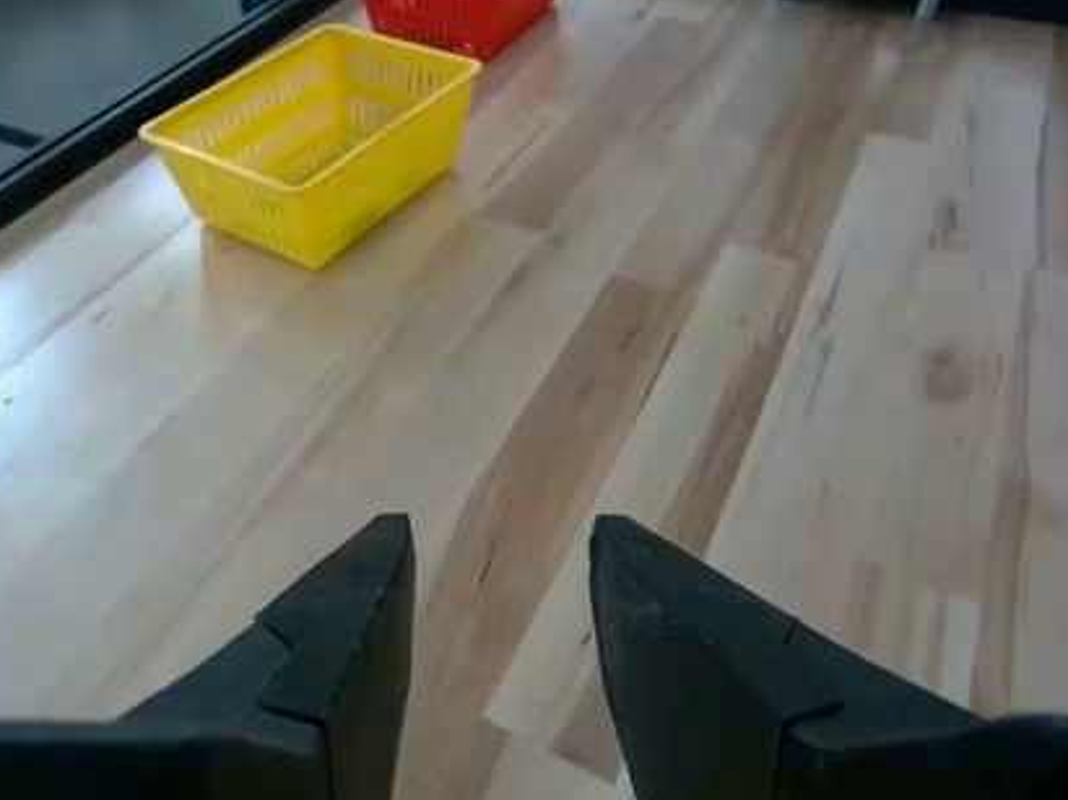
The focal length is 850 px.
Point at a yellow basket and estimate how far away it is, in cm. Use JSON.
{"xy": [305, 146], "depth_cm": 50.3}
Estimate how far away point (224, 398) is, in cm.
36.9
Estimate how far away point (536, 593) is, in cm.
29.4
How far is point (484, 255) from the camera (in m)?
0.430
